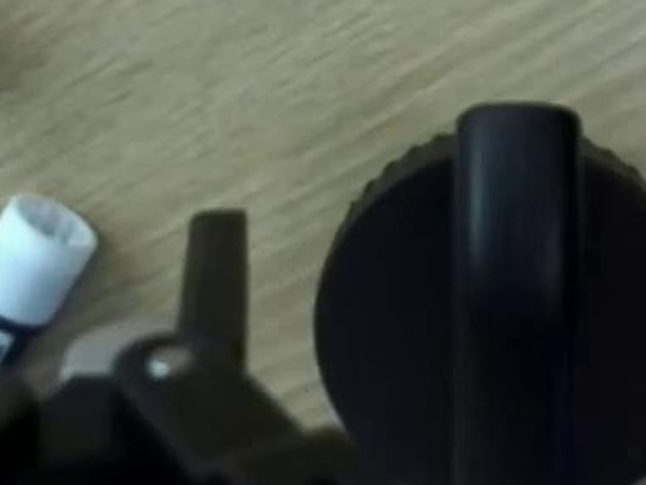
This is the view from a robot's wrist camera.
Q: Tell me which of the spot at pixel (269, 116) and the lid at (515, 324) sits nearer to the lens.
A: the lid at (515, 324)
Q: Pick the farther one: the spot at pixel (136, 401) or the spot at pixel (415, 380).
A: the spot at pixel (415, 380)
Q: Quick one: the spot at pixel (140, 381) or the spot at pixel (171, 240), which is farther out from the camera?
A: the spot at pixel (171, 240)
